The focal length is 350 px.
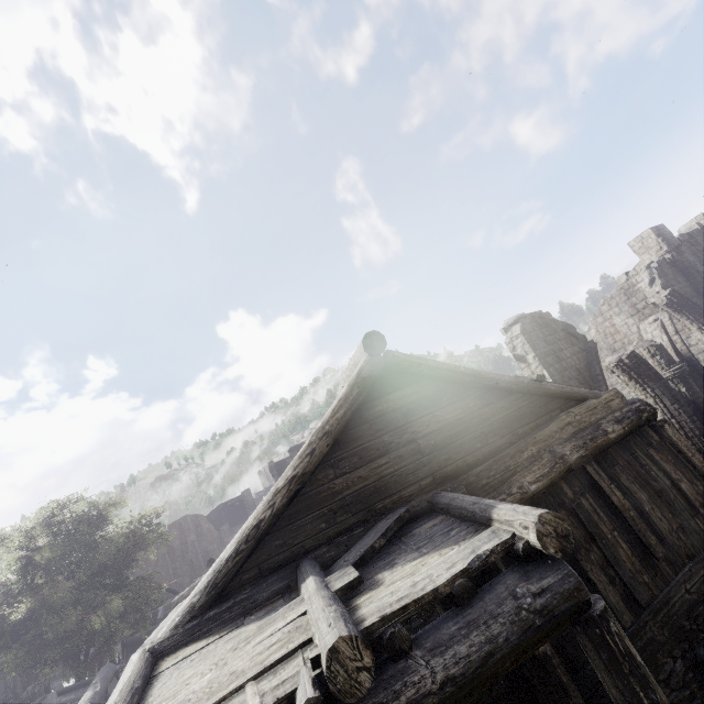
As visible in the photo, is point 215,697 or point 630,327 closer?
point 215,697

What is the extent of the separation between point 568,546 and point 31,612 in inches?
919

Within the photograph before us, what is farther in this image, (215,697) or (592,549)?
(592,549)

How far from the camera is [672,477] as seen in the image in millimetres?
6363

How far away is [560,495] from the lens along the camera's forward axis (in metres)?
5.98

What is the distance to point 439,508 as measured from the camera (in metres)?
5.31

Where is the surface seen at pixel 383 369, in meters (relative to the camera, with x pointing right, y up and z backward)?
(0.55, -0.30, -6.22)

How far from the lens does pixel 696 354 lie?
749 inches

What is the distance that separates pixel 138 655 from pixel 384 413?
450cm

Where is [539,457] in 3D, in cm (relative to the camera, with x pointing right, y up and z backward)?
(332, -186, -623)

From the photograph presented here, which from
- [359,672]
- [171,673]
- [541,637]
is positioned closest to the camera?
[359,672]

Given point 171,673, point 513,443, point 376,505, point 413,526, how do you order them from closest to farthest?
point 171,673
point 413,526
point 376,505
point 513,443

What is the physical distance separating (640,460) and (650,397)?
27.2 ft

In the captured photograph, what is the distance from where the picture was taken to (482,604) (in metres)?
3.30

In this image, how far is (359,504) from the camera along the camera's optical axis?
5547mm

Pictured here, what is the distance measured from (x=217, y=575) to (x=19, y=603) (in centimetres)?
1950

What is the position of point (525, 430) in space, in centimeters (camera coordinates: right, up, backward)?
(321, -146, -653)

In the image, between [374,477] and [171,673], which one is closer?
[171,673]

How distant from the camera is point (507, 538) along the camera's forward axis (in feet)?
12.1

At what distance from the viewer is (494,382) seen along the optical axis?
6.59 meters

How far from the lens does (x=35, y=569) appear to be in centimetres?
1744

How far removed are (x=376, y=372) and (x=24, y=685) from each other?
32.3 meters

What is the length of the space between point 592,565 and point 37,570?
73.8 ft
